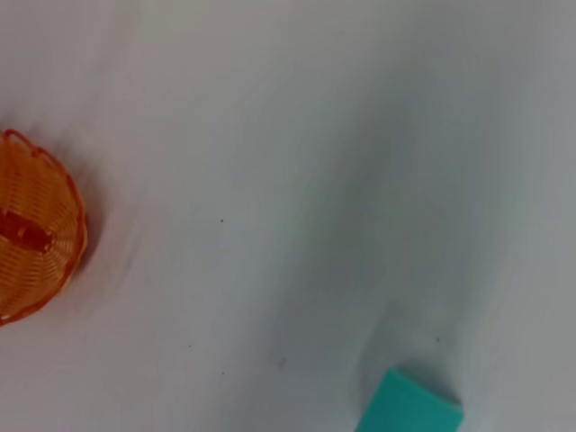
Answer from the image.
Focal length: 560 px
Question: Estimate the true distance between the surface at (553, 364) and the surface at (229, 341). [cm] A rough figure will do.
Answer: 18 cm.

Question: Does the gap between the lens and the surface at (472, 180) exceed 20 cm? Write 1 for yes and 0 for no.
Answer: 1

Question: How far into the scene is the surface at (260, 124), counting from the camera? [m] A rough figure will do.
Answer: 0.34 m.

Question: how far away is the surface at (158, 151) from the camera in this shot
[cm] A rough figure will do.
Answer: 36 cm.

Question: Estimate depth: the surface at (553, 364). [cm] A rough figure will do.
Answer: 30 cm.

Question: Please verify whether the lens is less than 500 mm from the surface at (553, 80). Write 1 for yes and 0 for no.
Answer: 1

